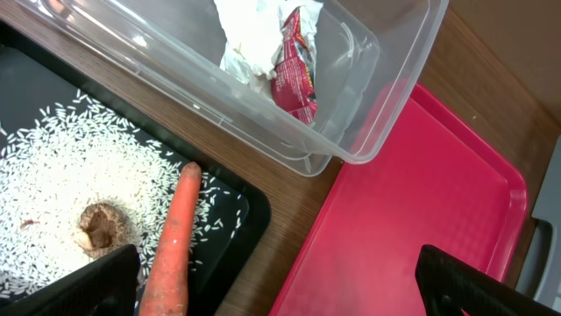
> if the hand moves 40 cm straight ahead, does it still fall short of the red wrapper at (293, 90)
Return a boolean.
False
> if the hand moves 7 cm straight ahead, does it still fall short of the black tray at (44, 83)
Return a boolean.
True
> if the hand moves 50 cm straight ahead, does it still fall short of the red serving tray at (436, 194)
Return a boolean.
False
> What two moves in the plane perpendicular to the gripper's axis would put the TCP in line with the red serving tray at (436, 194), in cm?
20.4 cm right, 13.2 cm down.
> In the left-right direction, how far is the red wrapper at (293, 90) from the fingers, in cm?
1.1 cm right.
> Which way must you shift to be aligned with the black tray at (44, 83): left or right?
Left.
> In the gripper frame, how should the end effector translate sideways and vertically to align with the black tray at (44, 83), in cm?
19.2 cm left, 2.6 cm up.
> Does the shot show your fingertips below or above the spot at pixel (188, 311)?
Above.
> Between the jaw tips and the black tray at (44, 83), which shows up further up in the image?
The black tray at (44, 83).
